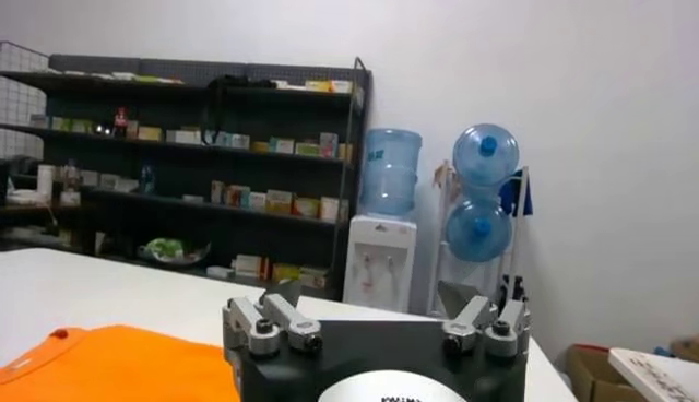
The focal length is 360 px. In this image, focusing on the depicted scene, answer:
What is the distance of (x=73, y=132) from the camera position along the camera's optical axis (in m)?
2.067

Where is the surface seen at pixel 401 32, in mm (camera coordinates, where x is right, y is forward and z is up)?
(253, 1899, 910)

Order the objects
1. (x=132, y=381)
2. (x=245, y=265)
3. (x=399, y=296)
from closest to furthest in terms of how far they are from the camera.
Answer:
(x=132, y=381), (x=399, y=296), (x=245, y=265)

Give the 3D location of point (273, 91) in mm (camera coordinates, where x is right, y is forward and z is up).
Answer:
(-393, 1779, 560)

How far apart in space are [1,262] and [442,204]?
1.419 meters

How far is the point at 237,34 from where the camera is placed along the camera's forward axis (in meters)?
2.086

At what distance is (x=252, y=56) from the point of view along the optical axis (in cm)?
207.1

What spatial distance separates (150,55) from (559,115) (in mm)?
2356

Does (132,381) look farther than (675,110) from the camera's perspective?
No

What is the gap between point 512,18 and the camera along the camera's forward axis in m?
1.786

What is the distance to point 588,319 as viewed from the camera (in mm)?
1780

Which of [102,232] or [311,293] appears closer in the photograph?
[311,293]

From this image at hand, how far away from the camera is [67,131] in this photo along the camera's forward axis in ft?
6.793

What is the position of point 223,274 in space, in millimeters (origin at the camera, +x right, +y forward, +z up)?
(-677, 1879, -362)

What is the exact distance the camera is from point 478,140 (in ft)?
4.781

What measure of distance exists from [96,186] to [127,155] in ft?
0.950

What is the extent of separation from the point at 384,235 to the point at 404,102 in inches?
30.09

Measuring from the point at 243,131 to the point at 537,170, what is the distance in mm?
1600

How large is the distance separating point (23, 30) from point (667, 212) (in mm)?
3916

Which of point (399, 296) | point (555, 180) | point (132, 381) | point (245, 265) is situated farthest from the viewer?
point (245, 265)

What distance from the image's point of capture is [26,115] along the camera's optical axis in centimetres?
241.4

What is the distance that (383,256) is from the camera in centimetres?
159.7

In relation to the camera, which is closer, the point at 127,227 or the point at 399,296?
the point at 399,296
